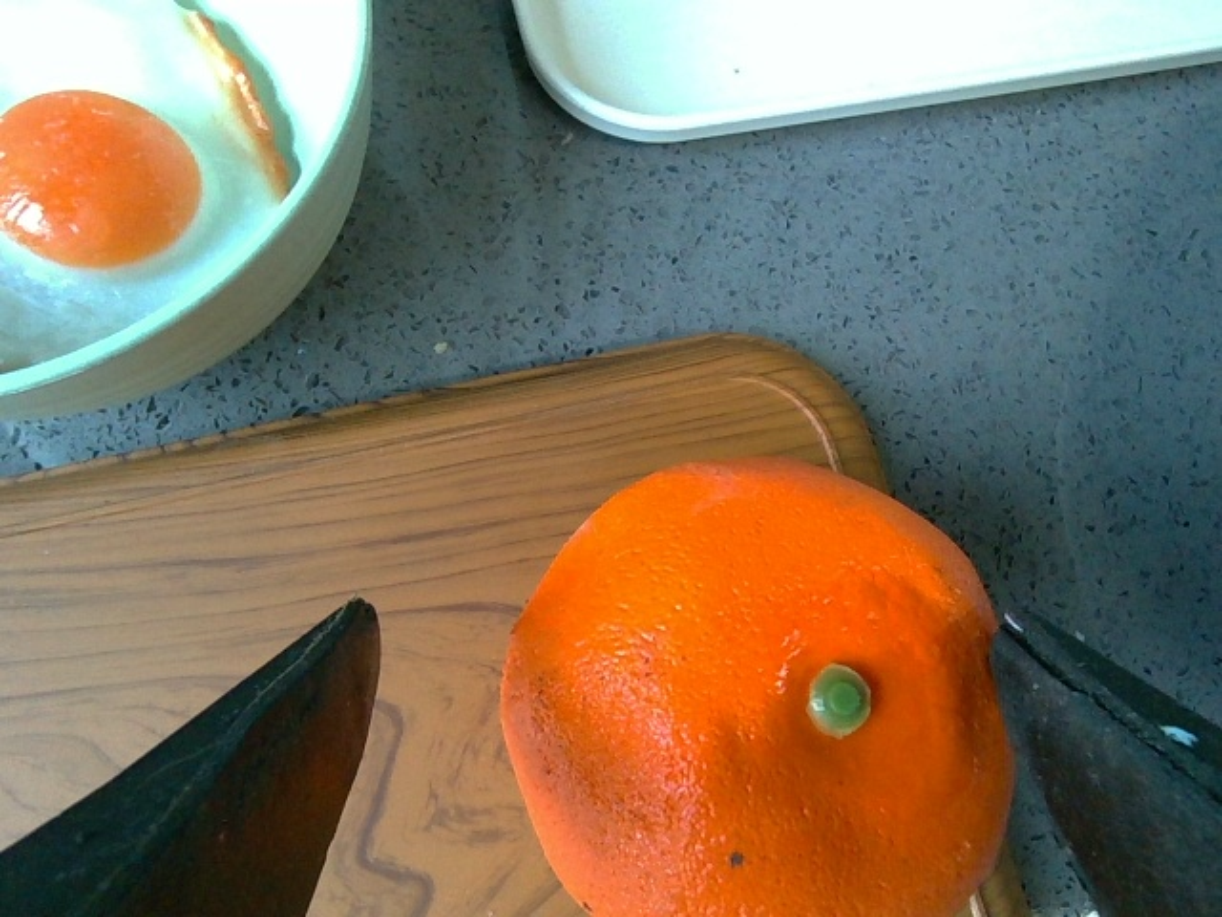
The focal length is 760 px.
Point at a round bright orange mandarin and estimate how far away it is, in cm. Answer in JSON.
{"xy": [694, 782], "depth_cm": 8.8}
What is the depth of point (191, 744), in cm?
7.2
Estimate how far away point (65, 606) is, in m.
0.146
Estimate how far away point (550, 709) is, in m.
0.098
